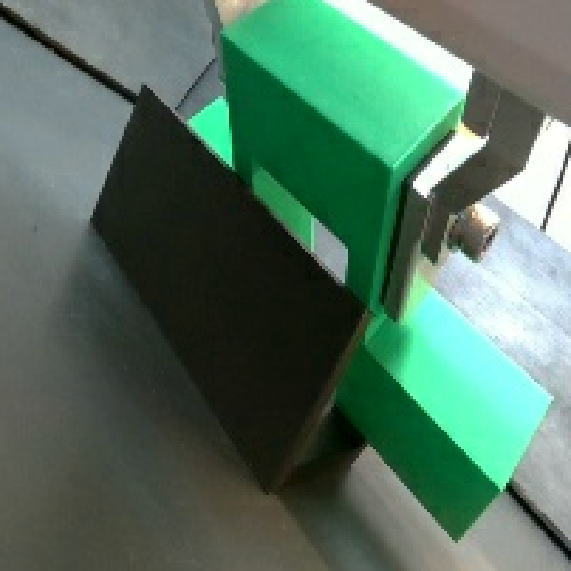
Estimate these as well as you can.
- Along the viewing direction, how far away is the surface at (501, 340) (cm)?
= 35.3
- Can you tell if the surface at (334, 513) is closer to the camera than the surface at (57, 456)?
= no
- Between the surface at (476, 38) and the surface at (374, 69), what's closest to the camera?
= surface at (476, 38)
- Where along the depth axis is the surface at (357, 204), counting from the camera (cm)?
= 11.1
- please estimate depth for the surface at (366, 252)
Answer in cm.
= 11.6
